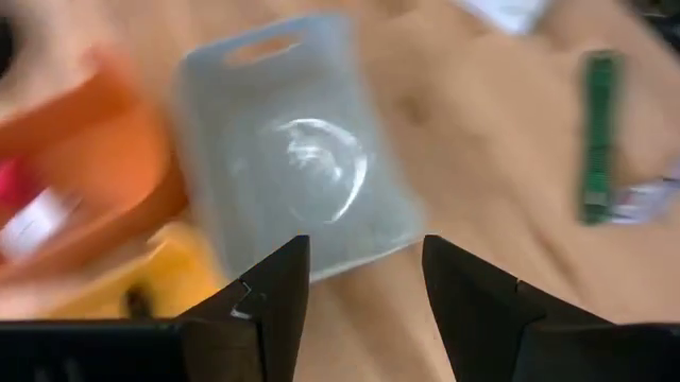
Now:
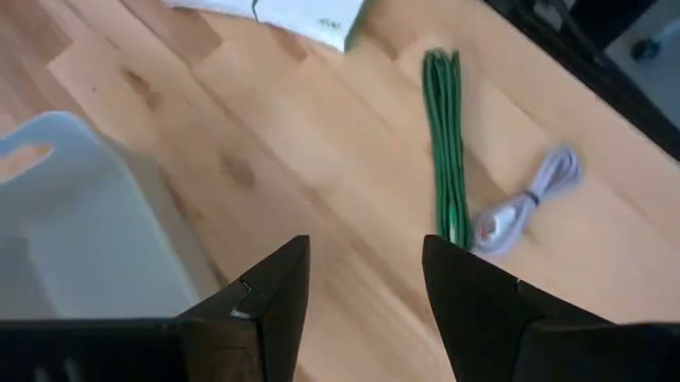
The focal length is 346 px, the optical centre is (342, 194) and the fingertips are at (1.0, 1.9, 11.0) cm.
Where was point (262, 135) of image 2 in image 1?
[440, 86]
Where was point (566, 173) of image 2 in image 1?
out of view
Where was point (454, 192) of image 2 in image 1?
[597, 166]
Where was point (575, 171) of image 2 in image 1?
out of view
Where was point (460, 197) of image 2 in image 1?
[604, 170]
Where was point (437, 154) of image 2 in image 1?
[585, 133]
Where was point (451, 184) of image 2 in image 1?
[594, 159]
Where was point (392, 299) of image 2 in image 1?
[530, 244]
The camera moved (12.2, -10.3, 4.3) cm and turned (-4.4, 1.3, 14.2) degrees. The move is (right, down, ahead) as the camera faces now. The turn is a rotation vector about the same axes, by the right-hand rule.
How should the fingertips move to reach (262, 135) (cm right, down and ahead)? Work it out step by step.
Same point in image 1: (440, 86)
Lens distortion: small
Corrected for the turn = (440, 86) rotated by (4.4, -1.3, -14.2) degrees = (401, 36)
Shift in x = 401 - 262 = 139 px
Pixels from centre = 401 - 342 = 59 px
Depth = (focal length · move right - pixels from centre · move ahead) / shift = (346 · 12.2 - 59 · 4.3) / 139 = (4221.2 - 253.7) / 139 = 3967.5 / 139 = 28.5 cm
Right of the camera = (x - centre x) · depth / focal length = (262 - 342) · 28.5 / 346 = -6.6 cm
Down from the camera = (y - centre y) · depth / focal length = (135 - 194) · 28.5 / 346 = -4.9 cm
From the fingertips = (right, down, depth) - fingertips = (-6.6, -4.9, 28.5) - (1.0, 1.9, 11.0) = (-7.6, -6.8, 17.5) cm
Would the fingertips close on that exact spot? no
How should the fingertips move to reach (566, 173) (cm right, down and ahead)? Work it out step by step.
Same point in image 1: out of view, so can't triangulate
Depth by eye ≈ 25.8 cm
Right of the camera ≈ 17.0 cm
Down from the camera ≈ -1.6 cm
From the fingertips = (right, down, depth) - fingertips = (17.0, -1.6, 25.8) - (1.0, 1.9, 11.0) = (16.0, -3.5, 14.8) cm
Would the fingertips close on that exact spot? no
